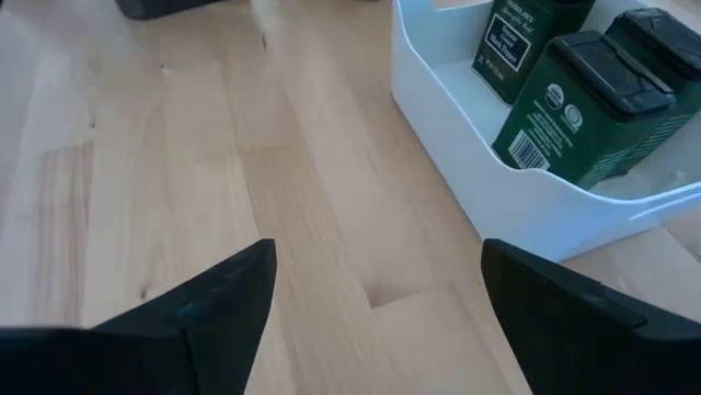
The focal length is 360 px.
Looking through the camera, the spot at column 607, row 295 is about 7 centimetres away.
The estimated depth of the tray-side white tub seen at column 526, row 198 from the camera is 16 centimetres.
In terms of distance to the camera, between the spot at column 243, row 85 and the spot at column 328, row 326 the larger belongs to the spot at column 243, row 85.
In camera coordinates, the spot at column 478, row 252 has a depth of 20 centimetres.
